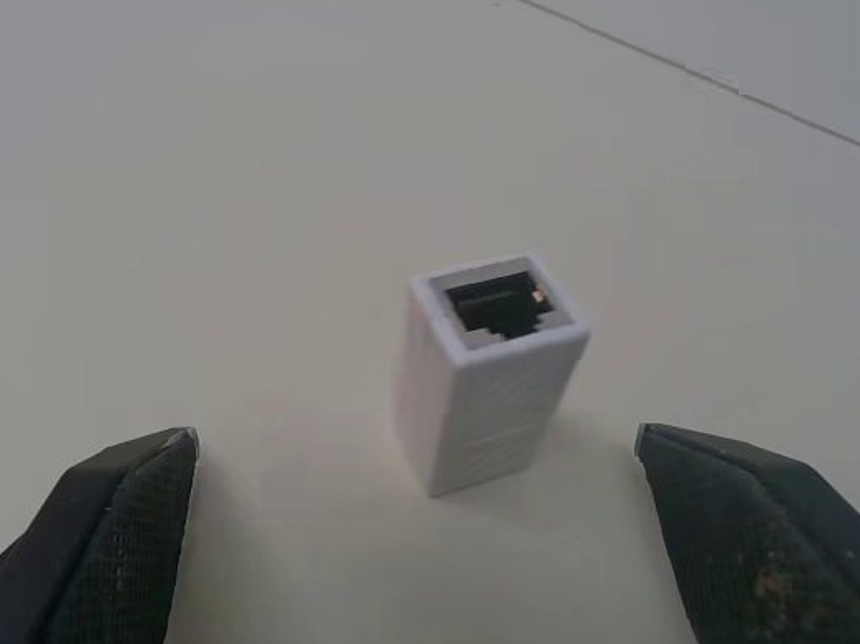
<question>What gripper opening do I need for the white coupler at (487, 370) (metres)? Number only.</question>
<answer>0.027</answer>
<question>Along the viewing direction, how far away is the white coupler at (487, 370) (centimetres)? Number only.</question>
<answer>8.1</answer>
